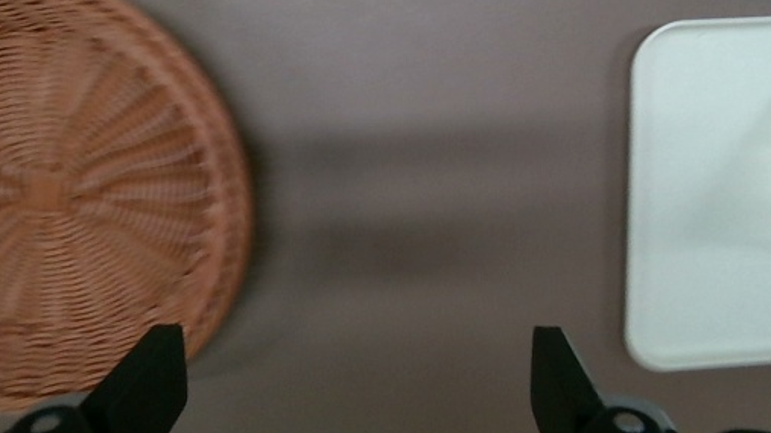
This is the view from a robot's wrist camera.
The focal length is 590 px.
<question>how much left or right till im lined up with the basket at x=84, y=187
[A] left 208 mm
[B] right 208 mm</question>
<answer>[A]</answer>
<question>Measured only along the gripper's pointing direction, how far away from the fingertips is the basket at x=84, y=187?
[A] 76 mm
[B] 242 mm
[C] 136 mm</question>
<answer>[B]</answer>
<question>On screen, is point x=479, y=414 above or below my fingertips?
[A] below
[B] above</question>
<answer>[A]</answer>
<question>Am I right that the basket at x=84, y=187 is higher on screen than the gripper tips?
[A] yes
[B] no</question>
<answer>[A]</answer>
